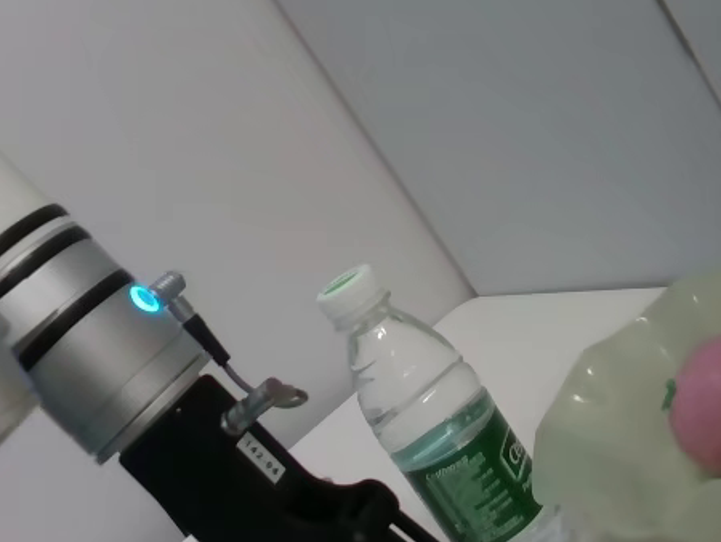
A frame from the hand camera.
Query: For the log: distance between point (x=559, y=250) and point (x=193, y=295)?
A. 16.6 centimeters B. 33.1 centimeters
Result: B
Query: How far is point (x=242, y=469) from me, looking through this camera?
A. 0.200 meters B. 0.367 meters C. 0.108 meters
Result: B
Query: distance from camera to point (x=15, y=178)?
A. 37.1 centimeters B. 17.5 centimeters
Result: A
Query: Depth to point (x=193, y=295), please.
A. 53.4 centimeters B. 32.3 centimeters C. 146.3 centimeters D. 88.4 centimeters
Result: D
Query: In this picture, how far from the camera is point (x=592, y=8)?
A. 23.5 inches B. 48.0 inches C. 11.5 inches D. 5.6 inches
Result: A
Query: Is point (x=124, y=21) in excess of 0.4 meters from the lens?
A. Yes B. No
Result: A
